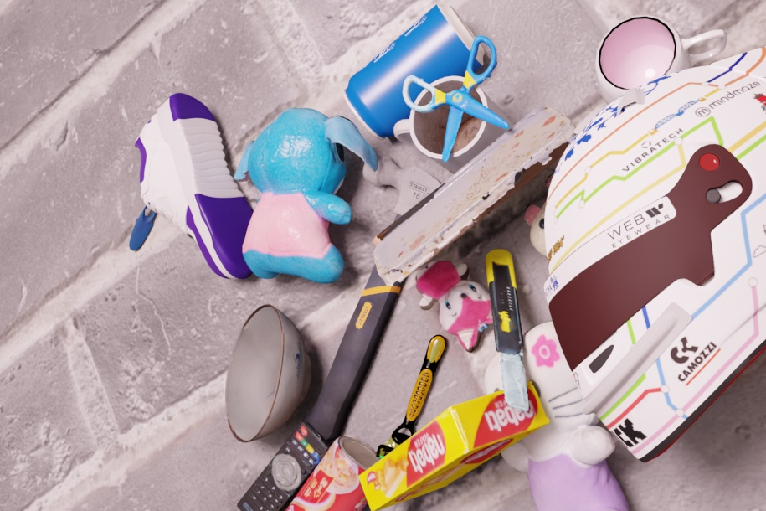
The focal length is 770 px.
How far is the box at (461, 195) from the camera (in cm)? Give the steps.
Edges: (376, 269), (566, 117)
True size parallel to the image plane ≈ 23.0 cm
Size in the image = sqrt((566 - 376)^2 + (269 - 117)^2) = 243 px
Depth = focal length * true size / size in the image = 770 * 23.0 / 243 = 72.9 cm
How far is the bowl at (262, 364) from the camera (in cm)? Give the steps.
Edges: (285, 314), (242, 442)
True size parallel to the image plane ≈ 14.9 cm
Size in the image = sqrt((285 - 242)^2 + (442 - 314)^2) = 135 px
Depth = focal length * true size / size in the image = 770 * 14.9 / 135 = 85.0 cm
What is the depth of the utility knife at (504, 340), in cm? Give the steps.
Edges: (498, 248), (517, 410)
True size parallel to the image plane ≈ 14.9 cm
Size in the image = sqrt((517 - 498)^2 + (410 - 248)^2) = 163 px
Depth = focal length * true size / size in the image = 770 * 14.9 / 163 = 70.4 cm
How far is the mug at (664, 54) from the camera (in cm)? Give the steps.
Edges: (597, 86), (725, 32)
True size parallel to the image plane ≈ 13.2 cm
Size in the image = sqrt((725 - 597)^2 + (86 - 32)^2) = 139 px
Depth = focal length * true size / size in the image = 770 * 13.2 / 139 = 73.1 cm
